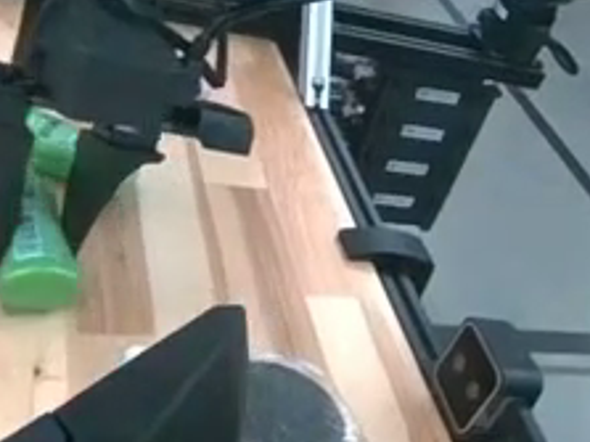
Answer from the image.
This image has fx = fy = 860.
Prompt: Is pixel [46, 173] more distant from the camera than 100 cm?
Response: No.

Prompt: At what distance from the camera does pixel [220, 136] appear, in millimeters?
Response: 439 mm.

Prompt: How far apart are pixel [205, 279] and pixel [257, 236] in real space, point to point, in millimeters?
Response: 56 mm.

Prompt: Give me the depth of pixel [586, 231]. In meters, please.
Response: 2.549 m.

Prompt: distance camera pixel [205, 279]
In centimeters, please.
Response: 48.5 cm.

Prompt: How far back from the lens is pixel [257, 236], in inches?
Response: 20.8 in.

